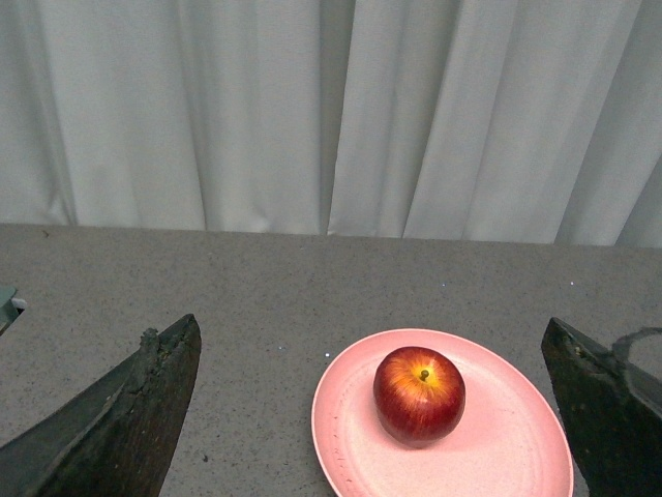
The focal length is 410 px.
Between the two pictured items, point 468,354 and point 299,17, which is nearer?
point 468,354

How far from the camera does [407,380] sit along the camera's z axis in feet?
1.139

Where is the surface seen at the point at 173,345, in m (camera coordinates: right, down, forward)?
(-0.032, 0.018, 0.084)

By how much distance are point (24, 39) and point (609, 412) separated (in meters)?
0.721

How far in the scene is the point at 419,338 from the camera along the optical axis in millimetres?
461

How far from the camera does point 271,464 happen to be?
13.98 inches

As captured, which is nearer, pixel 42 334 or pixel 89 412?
pixel 89 412

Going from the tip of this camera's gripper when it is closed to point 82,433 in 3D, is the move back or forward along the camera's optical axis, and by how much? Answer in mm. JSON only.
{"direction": "back", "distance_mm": 40}

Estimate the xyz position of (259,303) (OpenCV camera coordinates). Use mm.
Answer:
(-92, 63, 533)

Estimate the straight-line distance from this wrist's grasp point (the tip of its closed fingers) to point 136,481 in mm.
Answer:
58

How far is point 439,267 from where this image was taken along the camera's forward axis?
2.059 feet

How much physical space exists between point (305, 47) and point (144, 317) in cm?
39.5

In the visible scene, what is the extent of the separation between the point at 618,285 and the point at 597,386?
0.664m

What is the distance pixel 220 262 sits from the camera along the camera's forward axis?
23.79 inches

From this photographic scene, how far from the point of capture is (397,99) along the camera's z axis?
1.888 feet

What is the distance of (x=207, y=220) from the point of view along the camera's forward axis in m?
0.684

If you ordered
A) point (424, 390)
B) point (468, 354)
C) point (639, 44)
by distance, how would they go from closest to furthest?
point (424, 390) < point (468, 354) < point (639, 44)

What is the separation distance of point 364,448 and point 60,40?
0.602 metres

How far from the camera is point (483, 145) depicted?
601mm

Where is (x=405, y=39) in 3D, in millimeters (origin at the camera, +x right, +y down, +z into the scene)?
(98, -279, 534)

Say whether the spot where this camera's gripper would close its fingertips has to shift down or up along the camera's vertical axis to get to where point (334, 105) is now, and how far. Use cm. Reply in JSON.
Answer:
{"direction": "up", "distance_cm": 23.0}

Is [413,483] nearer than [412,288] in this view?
Yes

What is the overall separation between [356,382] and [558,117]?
0.475 meters

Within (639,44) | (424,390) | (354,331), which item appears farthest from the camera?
(639,44)

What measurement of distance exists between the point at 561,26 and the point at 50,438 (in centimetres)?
65.9

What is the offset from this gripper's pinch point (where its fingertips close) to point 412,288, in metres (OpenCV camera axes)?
(0.104, 0.029, 0.477)

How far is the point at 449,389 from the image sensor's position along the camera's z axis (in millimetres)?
346
